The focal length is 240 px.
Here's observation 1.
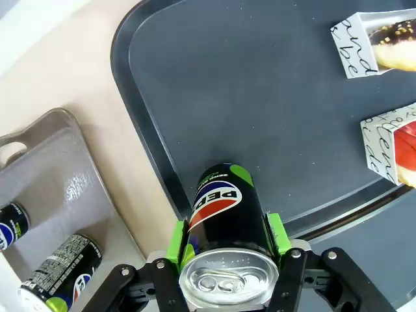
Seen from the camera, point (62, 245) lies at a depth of 8.8 inches.
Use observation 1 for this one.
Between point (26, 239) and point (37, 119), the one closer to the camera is point (37, 119).
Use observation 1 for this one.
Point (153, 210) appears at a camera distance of 9.0 inches.
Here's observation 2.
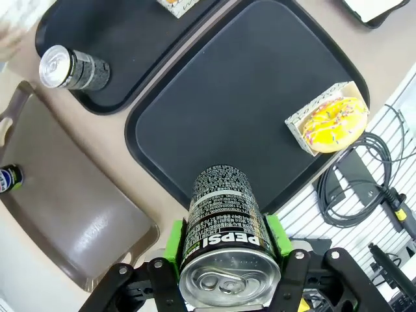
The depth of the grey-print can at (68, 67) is 8.5 inches.
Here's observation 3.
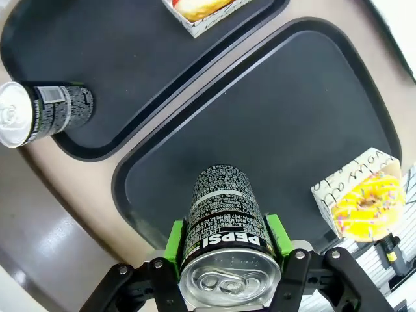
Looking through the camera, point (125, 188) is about 10.0 inches away.
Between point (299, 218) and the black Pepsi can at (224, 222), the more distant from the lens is point (299, 218).
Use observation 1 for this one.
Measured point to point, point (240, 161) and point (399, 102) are 8.2 inches apart.
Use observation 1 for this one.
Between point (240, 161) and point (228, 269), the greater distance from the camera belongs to point (240, 161).
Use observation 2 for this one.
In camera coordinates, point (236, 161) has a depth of 13.5 inches.
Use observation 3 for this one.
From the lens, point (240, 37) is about 8.7 inches away.
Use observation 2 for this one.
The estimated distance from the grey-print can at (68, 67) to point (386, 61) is 18.7 inches.
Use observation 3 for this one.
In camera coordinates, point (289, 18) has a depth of 8.7 inches.
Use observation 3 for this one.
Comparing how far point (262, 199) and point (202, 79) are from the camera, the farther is point (262, 199).
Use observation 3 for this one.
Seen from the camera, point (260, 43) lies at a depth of 8.8 inches.
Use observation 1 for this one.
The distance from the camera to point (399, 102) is 7.9 inches.
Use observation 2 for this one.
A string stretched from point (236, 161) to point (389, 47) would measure 13.6 inches.
